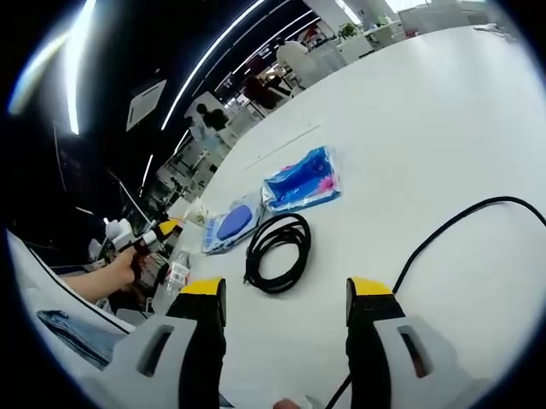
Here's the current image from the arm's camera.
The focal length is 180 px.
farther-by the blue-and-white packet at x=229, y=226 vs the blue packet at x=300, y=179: 9.1 cm.
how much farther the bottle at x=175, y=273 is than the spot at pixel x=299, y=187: 7.7 cm.
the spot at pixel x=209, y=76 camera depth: 402.9 cm.
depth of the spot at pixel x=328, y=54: 112.9 cm.
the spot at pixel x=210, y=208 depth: 62.9 cm.
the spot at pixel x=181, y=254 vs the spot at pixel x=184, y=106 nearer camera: The spot at pixel x=181, y=254.
